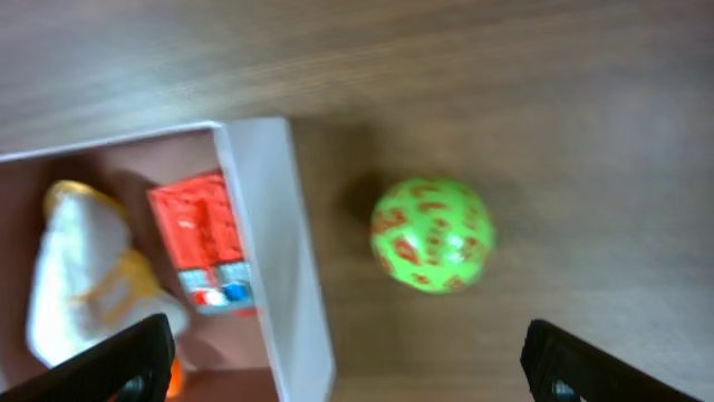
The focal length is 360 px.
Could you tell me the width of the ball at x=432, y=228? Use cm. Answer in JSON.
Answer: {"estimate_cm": 6.4}
